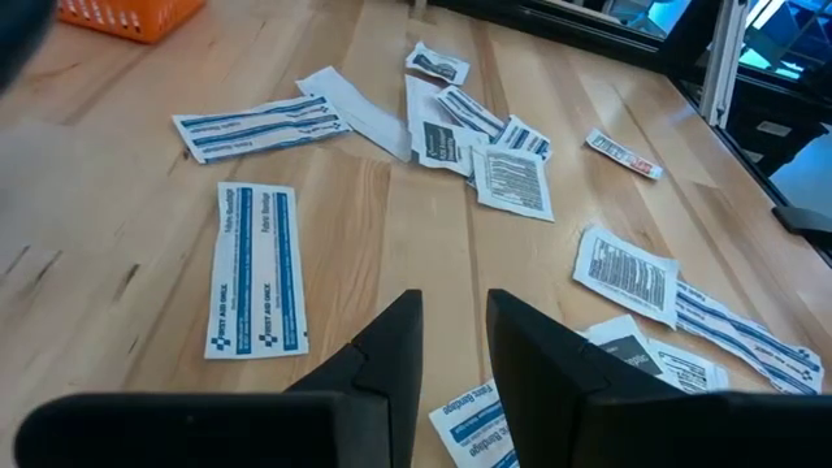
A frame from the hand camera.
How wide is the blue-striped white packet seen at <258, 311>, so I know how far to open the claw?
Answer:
1.3 in
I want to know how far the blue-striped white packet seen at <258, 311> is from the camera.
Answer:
6.3 in
